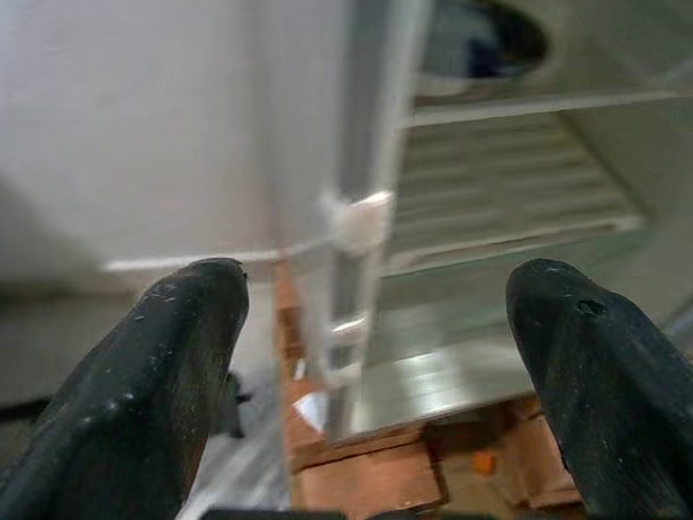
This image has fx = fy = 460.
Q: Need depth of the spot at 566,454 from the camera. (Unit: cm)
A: 8 cm
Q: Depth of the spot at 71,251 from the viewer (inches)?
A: 33 in
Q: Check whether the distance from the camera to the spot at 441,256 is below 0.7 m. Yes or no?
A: Yes
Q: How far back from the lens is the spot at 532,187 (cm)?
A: 51 cm
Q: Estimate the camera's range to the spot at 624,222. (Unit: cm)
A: 49 cm
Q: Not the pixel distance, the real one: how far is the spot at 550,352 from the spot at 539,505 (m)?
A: 0.74 m
